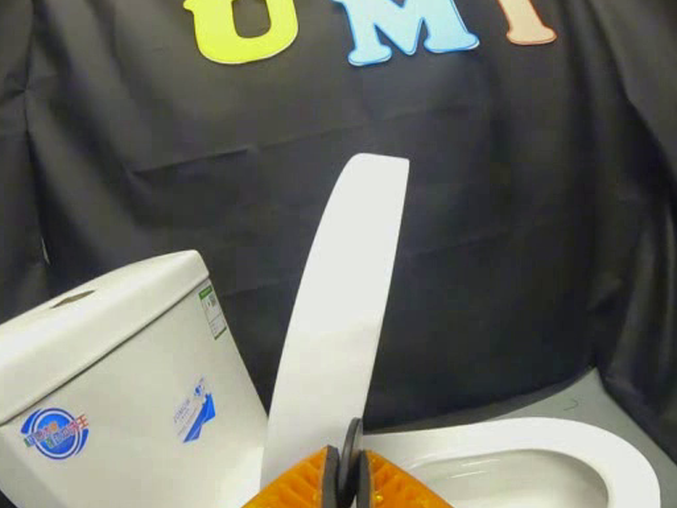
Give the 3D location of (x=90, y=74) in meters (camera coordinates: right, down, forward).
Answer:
(-0.706, -0.591, 0.984)

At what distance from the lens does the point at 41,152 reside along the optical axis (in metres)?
0.92

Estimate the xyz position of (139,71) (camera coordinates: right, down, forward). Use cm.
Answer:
(-57.0, -60.0, 104.2)

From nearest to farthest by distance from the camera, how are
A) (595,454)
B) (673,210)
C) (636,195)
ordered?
(595,454)
(673,210)
(636,195)

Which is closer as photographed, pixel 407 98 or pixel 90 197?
pixel 90 197

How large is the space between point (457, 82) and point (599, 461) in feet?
3.71

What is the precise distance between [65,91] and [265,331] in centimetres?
98.8

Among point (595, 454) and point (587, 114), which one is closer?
point (595, 454)

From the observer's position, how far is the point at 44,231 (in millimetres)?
946

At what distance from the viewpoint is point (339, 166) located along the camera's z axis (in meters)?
1.14

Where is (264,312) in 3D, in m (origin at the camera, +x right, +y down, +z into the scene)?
(-0.201, 0.179, 1.153)

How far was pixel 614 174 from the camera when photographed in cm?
113.3

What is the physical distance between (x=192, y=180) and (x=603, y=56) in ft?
4.31

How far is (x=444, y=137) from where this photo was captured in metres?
1.14

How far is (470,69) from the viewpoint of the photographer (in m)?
1.13

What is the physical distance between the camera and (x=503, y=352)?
1217mm

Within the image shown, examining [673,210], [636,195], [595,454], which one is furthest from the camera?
[636,195]

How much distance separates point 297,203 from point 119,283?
802 mm

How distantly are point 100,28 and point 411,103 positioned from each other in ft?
3.21

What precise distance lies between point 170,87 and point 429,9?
0.81 metres

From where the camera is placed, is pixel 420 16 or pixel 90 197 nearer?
pixel 90 197

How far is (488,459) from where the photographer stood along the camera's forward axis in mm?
455

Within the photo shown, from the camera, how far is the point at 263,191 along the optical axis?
1.13 meters
